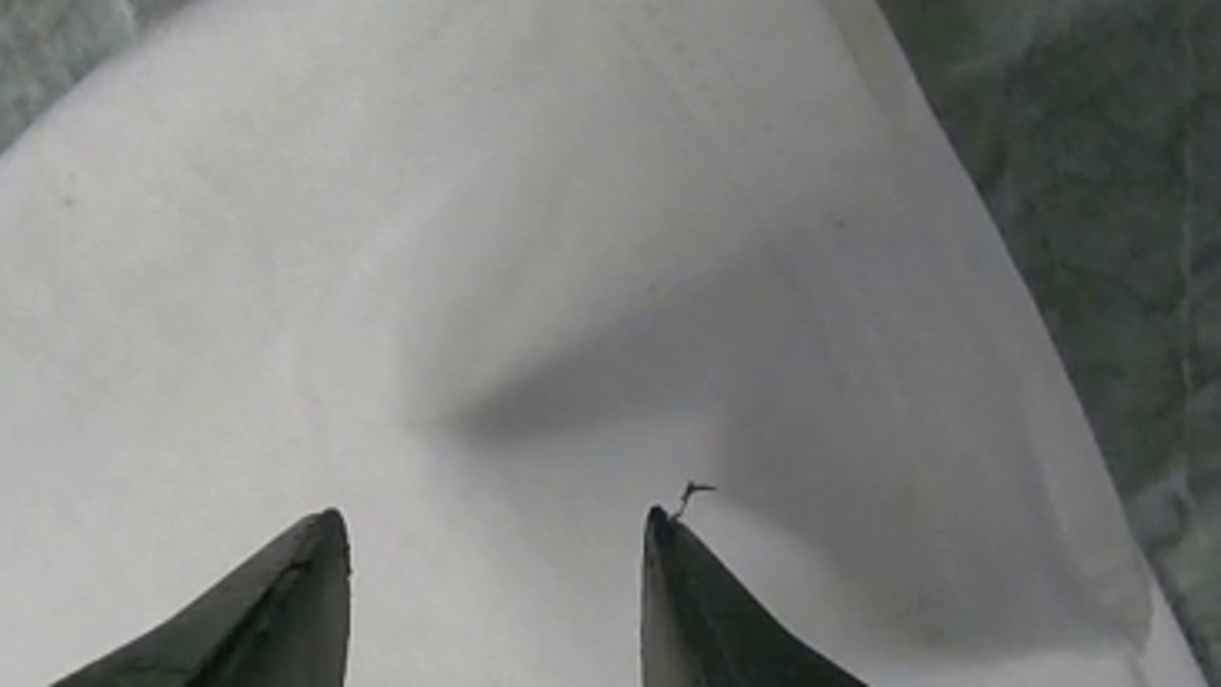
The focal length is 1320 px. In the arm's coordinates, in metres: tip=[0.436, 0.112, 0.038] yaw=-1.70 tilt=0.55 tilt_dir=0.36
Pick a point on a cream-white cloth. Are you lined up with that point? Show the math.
Cream-white cloth: pixel (535, 201)
Spot straight below the gripper: (536, 479)
Gap right in the picture ≈ 0.000 m
Gap up in the picture ≈ 0.036 m
Picture right, in the arm's axes = (cos(yaw), sin(yaw)) = (cos(-1.70), sin(-1.70)) = (-0.129, -0.992)
Picture up, in the arm's axes = (-sin(yaw), cos(yaw)) = (0.992, -0.129)
Move = gap right · picture right + gap up · picture up = 0.000 · (-0.129, -0.992) + 0.036 · (0.992, -0.129) = (0.036, -0.005) m
Goal = tip + move = (0.436, 0.112) + (0.036, -0.005) = (0.472, 0.107) m
Distance to move = √(0.036² + (-0.005)²) = 0.036 m
Lined up (within 0.02 m)? 0.036 ≥ 0.02, so no
